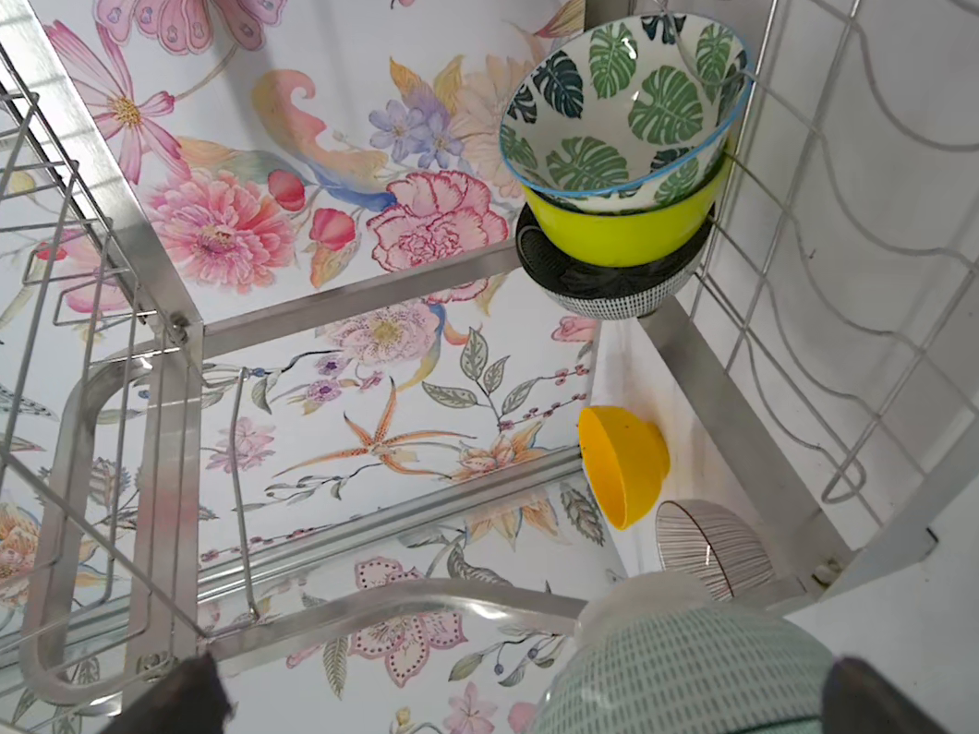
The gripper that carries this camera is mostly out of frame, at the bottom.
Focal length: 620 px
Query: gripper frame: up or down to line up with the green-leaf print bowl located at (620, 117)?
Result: up
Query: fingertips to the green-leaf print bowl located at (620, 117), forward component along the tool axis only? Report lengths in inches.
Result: ~12.0 in
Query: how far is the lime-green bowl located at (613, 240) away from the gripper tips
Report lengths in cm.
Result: ~23.7 cm
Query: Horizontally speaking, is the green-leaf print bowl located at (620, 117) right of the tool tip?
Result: yep
